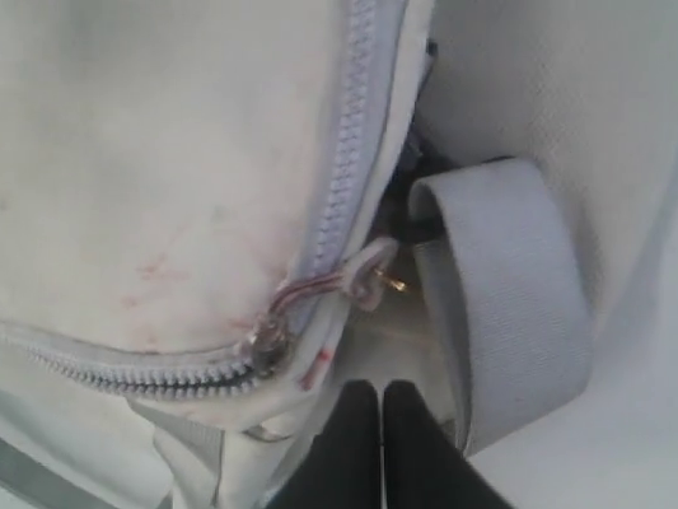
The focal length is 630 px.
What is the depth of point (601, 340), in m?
0.21
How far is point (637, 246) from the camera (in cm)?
19.5
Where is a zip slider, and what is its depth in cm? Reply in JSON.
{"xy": [359, 279], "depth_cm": 17.7}
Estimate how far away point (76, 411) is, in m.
0.29
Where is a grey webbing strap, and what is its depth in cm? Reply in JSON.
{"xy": [500, 279], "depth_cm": 17.4}
